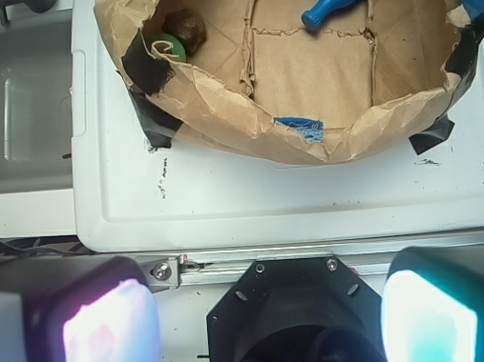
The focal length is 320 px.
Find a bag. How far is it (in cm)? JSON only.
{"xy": [379, 77], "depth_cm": 26.8}
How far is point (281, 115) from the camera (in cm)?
27.2
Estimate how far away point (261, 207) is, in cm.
26.8
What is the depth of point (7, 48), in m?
0.310
